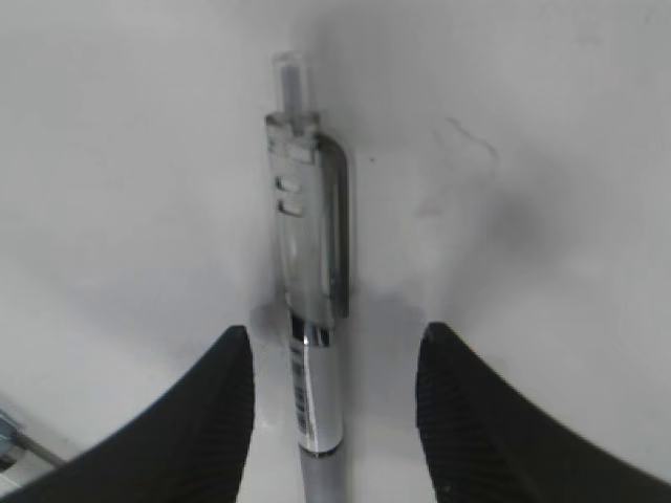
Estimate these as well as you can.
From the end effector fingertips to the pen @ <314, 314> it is 11 mm.
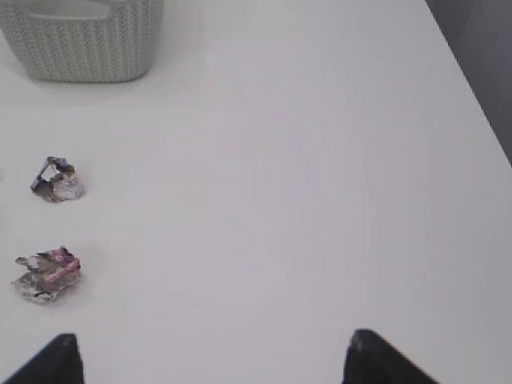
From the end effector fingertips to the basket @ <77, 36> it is 421 mm.
